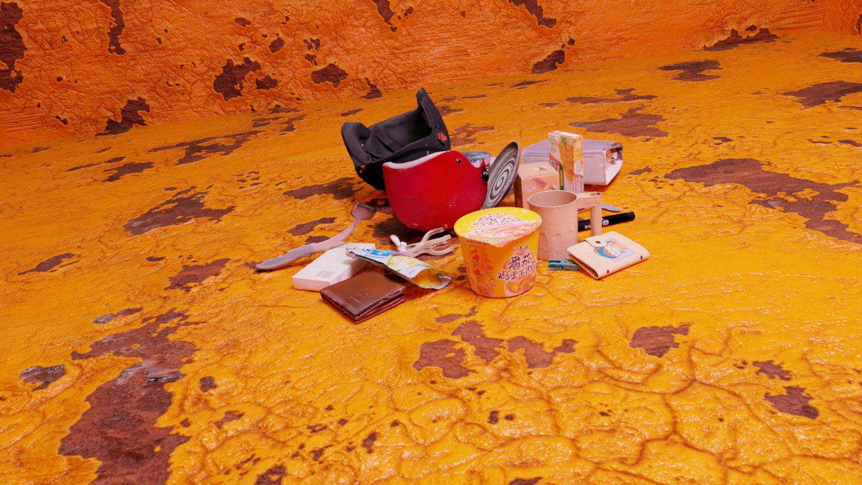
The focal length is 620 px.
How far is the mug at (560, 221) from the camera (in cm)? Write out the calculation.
Endpoints: (528, 208), (601, 208)
Actual size ≈ 12.7 cm
Size in the image = 601 − 528 = 73 px
Distance from the camera = focal length × actual size ÷ size in the image = 620 × 12.7 ÷ 73 = 107.9 cm
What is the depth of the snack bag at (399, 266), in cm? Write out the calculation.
Endpoints: (353, 247), (446, 286)
Actual size ≈ 17.4 cm
Size in the image = √((446 − 353)² + (286 − 247)²) = 101 px
Distance from the camera = focal length × actual size ÷ size in the image = 620 × 17.4 ÷ 101 = 106.8 cm
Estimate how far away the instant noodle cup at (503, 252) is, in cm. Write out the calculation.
Endpoints: (498, 207), (498, 297)
Actual size ≈ 14.6 cm
Size in the image = 297 − 207 = 90 px
Distance from the camera = focal length × actual size ÷ size in the image = 620 × 14.6 ÷ 90 = 100.6 cm
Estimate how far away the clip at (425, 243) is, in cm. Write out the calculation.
Endpoints: (394, 245), (450, 235)
Actual size ≈ 10.6 cm
Size in the image = √((450 − 394)² + (245 − 235)²) = 57 px
Distance from the camera = focal length × actual size ÷ size in the image = 620 × 10.6 ÷ 57 = 115.3 cm
